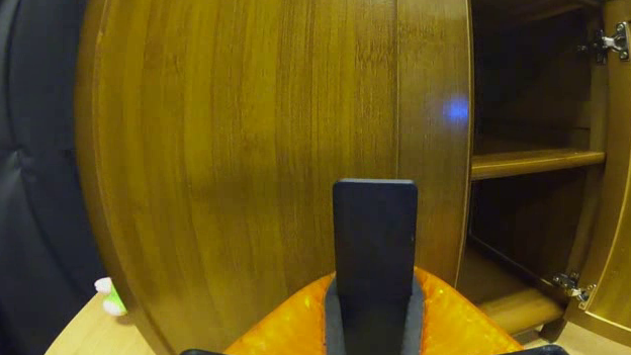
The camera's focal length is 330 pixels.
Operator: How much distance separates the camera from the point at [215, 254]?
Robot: 8.8 in
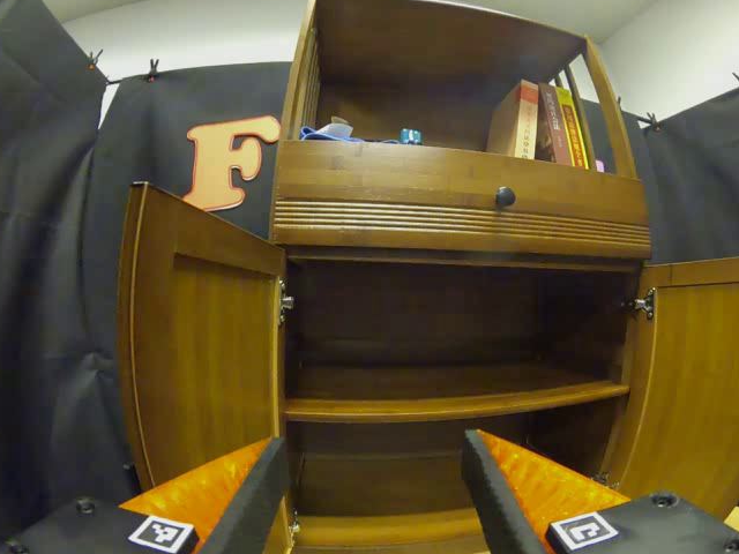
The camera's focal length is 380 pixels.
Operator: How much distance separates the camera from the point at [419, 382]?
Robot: 24.3 in
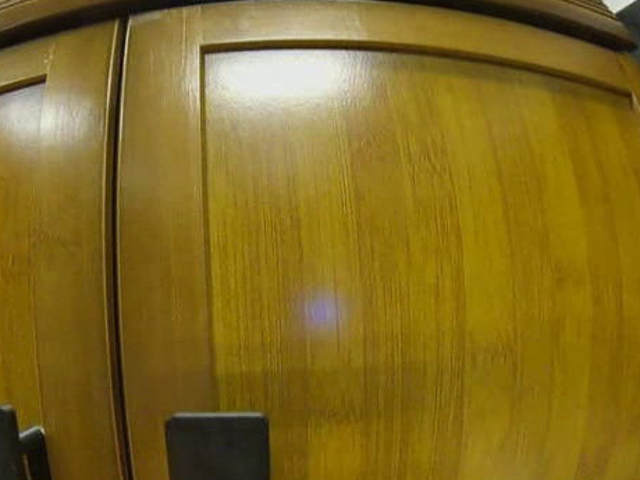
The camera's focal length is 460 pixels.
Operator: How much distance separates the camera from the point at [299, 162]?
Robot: 6.3 in
